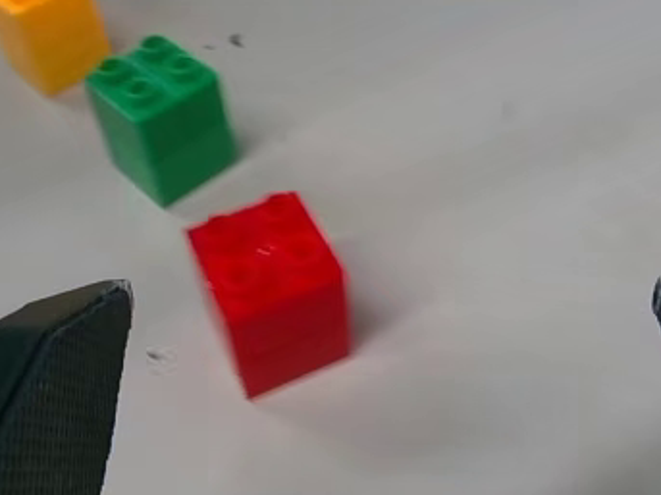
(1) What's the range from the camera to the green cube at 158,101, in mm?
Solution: Close to 221 mm.
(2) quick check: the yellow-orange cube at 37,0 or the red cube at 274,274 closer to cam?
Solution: The red cube is nearer.
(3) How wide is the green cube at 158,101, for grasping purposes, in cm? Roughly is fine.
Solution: 4 cm, roughly.
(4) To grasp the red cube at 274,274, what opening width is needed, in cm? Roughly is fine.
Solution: It measures about 3 cm.
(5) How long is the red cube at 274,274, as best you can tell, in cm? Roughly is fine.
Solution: Best guess, 4 cm.
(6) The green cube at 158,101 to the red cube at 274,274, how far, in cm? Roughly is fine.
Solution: Roughly 8 cm in a straight line.
